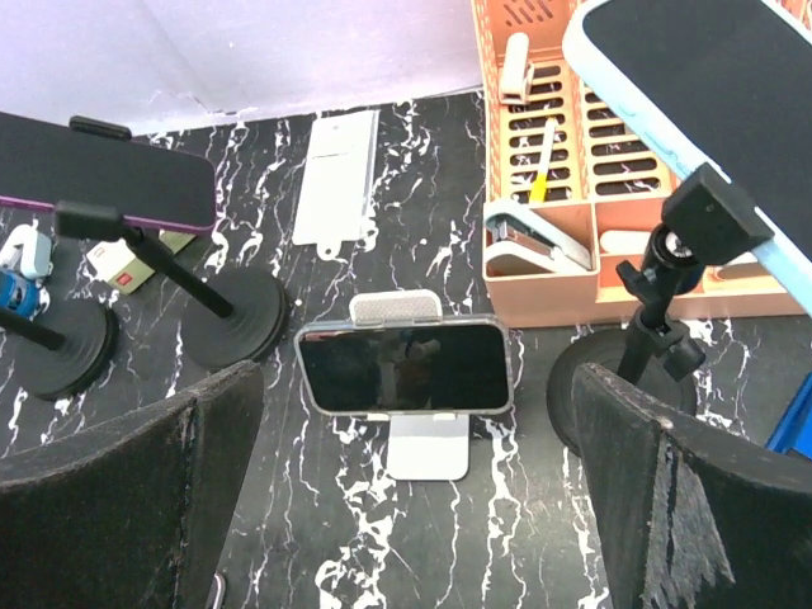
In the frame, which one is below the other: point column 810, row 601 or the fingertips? point column 810, row 601
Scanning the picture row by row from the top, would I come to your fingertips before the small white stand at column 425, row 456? yes
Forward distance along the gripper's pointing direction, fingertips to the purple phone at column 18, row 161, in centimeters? roughly 19.6 cm
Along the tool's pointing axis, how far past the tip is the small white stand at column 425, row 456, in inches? roughly 4.4 in
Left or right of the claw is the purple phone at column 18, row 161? left
